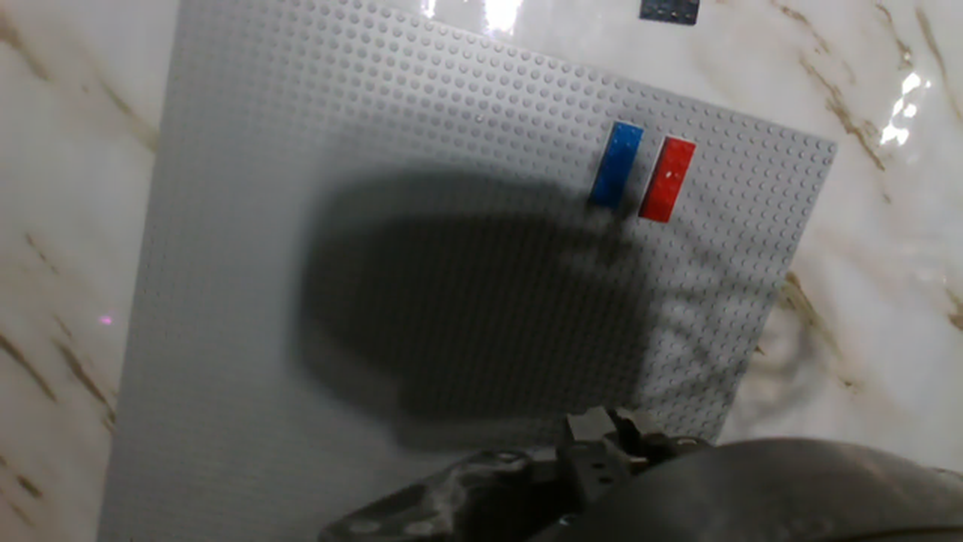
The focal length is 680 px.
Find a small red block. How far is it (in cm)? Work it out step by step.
Position in the image: (677, 152)
Endpoints: (653, 218), (681, 140)
Size in pixels = √((681 − 653)² + (218 − 140)²) = 83 px
Real size ≈ 4.7 cm
Depth = focal length × real size ÷ size in pixels = 680 × 4.7 ÷ 83 = 38.5 cm
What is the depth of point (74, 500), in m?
0.447
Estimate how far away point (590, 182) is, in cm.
40.7
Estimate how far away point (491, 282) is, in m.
0.420
